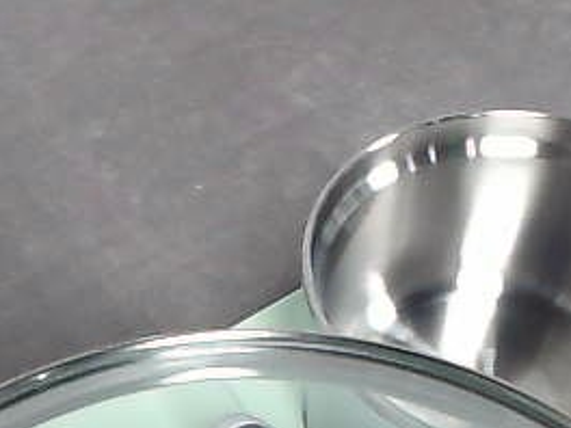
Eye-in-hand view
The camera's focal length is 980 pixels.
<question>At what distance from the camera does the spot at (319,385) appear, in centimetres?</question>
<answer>From the lens, the spot at (319,385) is about 17.5 cm away.</answer>
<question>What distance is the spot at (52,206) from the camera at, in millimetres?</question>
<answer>From the lens, the spot at (52,206) is about 551 mm away.</answer>
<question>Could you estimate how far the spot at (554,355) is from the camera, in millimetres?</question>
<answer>The camera sees the spot at (554,355) at a depth of 397 mm.</answer>
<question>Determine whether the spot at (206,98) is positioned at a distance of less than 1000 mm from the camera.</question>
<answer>yes</answer>
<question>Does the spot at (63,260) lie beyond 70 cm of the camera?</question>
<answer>no</answer>
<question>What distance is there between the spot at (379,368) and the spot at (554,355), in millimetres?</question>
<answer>distance from the spot at (379,368) to the spot at (554,355) is roughly 242 mm</answer>
